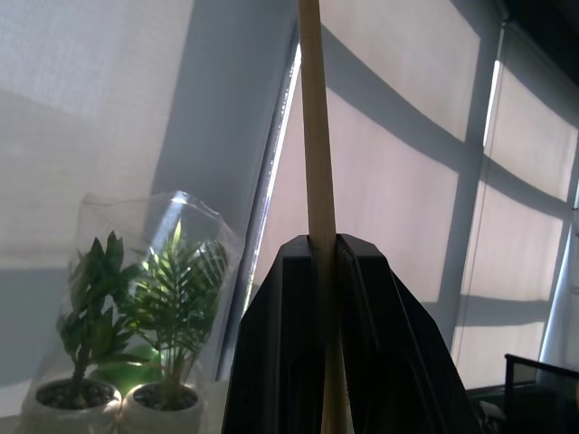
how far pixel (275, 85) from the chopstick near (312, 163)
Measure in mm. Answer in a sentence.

Pixel (275, 85) and the chopstick near (312, 163) are 874 millimeters apart.

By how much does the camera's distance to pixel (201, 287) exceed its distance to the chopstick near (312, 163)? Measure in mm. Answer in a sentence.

Compared with the chopstick near (312, 163), pixel (201, 287) is farther from the lens by 375 millimeters.

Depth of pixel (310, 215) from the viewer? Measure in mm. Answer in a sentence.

Judging by eye, pixel (310, 215) is 94 millimeters from the camera.

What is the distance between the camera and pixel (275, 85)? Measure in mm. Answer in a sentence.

Pixel (275, 85) has a depth from the camera of 908 millimeters.

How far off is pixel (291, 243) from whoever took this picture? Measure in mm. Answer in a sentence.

Pixel (291, 243) sits 89 millimeters from the camera.

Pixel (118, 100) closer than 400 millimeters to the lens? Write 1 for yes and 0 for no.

0

